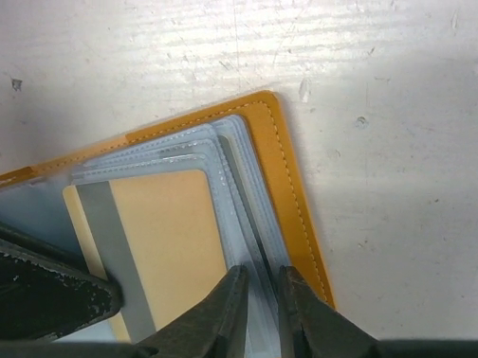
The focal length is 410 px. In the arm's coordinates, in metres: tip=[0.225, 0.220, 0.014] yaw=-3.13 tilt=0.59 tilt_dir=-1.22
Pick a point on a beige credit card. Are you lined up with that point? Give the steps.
Beige credit card: at (143, 217)
Where the gripper would land: (262, 271)
Gap right in the image ≈ -0.045 m
Gap up in the image ≈ 0.019 m
Image right, in the arm's axes = (cos(yaw), sin(yaw)) = (cos(-3.13), sin(-3.13)) = (-1.000, -0.012)
Image up, in the arm's axes = (-sin(yaw), cos(yaw)) = (0.012, -1.000)
Move = gap right · image right + gap up · image up = -0.045 · (-1.000, -0.012) + 0.019 · (0.012, -1.000) = (0.045, -0.018) m
Goal = tip + move = (0.225, 0.220) + (0.045, -0.018) = (0.270, 0.202) m
Distance to move = √(0.045² + (-0.018)²) = 0.048 m
Lined up (within 0.02 m)? 0.048 ≥ 0.02, so no
